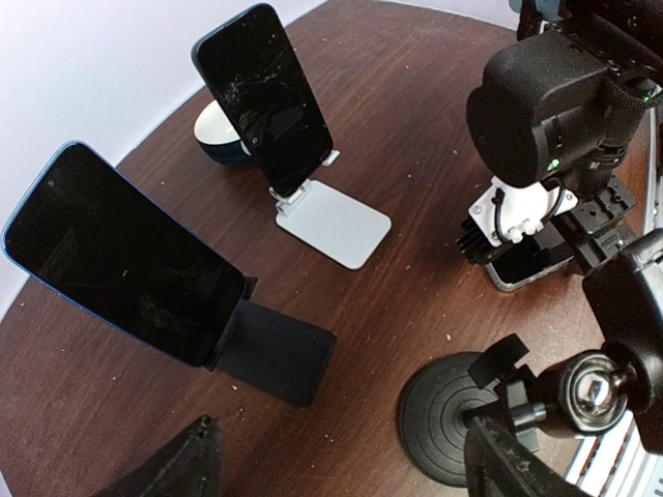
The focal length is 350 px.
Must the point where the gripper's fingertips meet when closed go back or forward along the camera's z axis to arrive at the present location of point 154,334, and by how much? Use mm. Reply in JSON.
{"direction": "forward", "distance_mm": 86}

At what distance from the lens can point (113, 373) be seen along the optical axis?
31.4 centimetres

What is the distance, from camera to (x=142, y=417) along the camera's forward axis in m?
0.29

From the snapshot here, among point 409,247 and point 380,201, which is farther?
point 380,201

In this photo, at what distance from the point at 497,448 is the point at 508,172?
5.52 inches

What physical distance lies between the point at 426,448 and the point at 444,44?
0.59 meters

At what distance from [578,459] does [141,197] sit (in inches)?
14.71

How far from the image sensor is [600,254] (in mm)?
212

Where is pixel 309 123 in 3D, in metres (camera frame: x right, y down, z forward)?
(-0.025, -0.109, 0.266)

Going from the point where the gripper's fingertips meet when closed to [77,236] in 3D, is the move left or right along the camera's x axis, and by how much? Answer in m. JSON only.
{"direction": "left", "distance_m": 0.135}

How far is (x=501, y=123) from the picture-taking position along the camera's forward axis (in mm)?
148

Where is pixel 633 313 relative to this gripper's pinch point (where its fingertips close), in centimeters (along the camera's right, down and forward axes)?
(8.5, -3.7, -1.7)

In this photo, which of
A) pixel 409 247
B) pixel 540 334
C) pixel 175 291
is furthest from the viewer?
pixel 409 247

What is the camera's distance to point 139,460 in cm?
26.6

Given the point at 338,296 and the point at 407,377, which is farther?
the point at 338,296

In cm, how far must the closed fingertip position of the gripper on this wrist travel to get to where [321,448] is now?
19.5

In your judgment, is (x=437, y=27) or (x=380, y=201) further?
(x=437, y=27)

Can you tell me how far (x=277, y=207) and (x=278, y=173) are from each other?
3.56 inches

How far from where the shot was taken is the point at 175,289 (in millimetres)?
189

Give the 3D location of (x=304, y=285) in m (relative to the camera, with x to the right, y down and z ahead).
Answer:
(-0.035, 0.025, 0.330)

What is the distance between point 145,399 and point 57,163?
259mm

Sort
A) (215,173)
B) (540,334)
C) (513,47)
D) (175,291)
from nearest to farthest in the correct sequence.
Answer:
(513,47) < (175,291) < (540,334) < (215,173)

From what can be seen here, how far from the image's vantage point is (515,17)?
1.713ft

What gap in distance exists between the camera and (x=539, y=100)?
0.12 m

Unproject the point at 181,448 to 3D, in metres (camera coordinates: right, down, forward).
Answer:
(-0.039, 0.046, 0.070)

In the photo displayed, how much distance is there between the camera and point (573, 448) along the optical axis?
21.9 cm

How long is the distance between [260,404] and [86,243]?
0.20 meters
